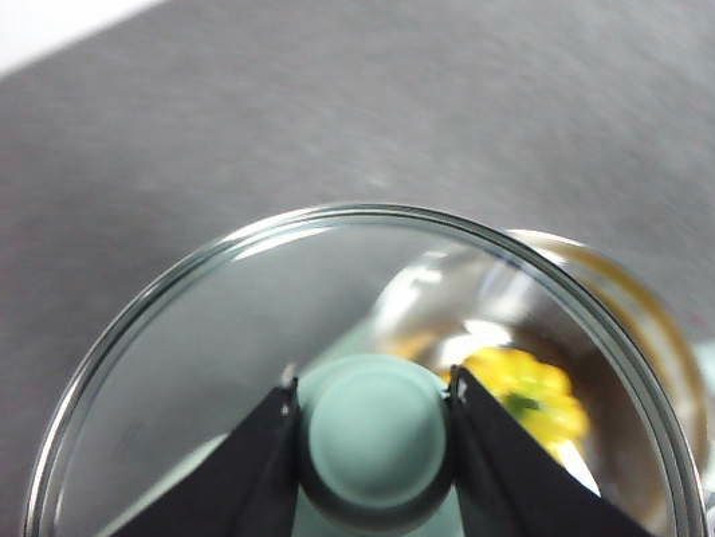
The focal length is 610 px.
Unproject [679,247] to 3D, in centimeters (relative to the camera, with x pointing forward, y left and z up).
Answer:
(48.1, -25.7, 1.7)

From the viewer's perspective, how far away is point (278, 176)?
480 mm

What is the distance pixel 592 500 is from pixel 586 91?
0.546 m

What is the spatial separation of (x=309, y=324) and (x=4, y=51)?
457mm

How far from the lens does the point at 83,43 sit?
530 mm

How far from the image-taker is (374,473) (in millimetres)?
105

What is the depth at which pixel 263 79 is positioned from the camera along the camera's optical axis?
52.6 cm

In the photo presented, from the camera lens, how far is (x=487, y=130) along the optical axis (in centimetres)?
52.1

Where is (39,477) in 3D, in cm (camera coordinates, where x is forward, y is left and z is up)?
(14.7, 7.4, -4.9)

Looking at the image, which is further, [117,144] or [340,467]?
[117,144]

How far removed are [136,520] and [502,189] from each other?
17.75 inches

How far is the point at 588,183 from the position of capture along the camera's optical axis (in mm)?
505

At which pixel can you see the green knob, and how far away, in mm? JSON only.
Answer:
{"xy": [376, 430], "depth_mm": 109}

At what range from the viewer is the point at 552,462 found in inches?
3.36

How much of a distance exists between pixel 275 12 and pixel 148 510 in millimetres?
560

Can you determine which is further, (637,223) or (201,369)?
(637,223)

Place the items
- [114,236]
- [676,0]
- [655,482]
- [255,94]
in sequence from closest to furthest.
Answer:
[655,482]
[114,236]
[255,94]
[676,0]

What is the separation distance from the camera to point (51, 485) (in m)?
0.147
